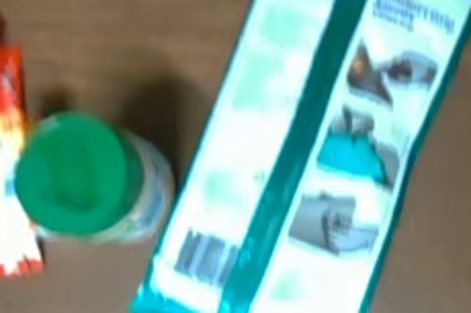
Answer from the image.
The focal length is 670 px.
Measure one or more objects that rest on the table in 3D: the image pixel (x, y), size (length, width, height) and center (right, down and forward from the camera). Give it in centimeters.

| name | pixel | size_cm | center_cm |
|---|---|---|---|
| bottle with green lid | [76, 174] | [6.8, 6.3, 8.4] | [-7.2, 1.8, 39.6] |

